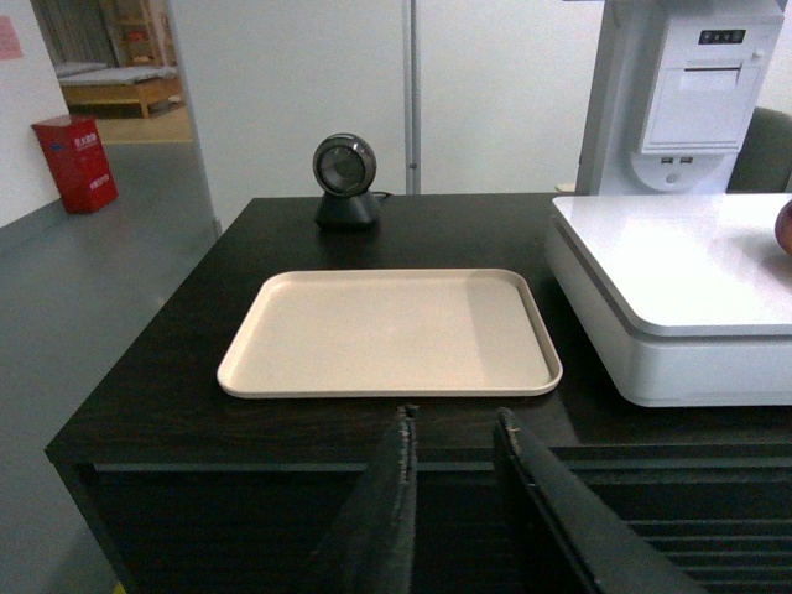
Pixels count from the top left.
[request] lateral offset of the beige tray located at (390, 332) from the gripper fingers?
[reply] It's 2.5 cm left.
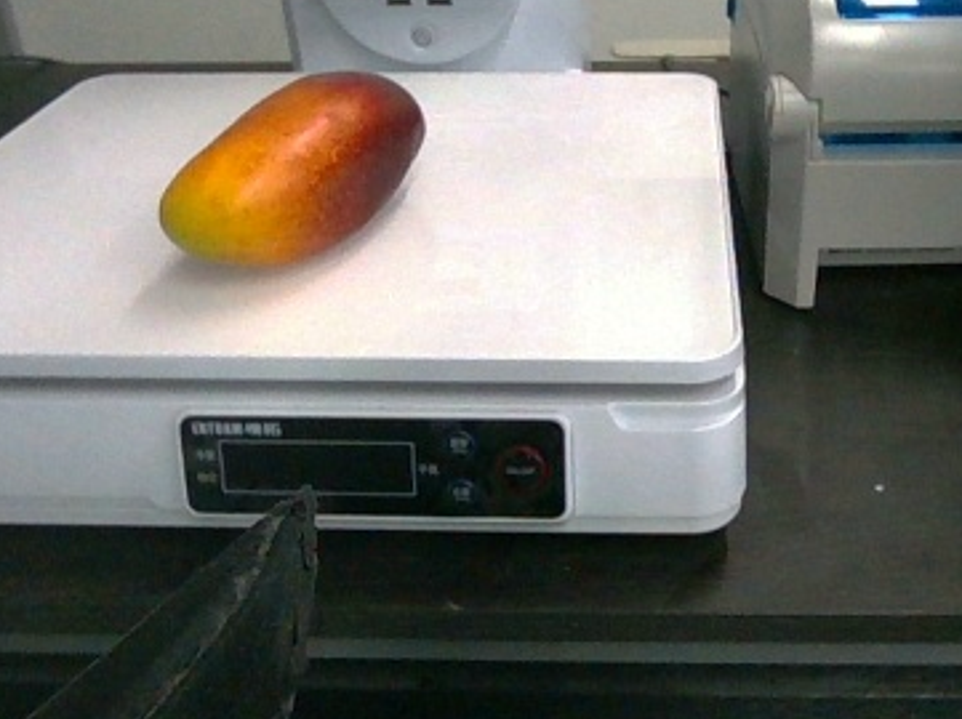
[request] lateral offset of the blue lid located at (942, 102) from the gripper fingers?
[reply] It's 12.4 cm right.
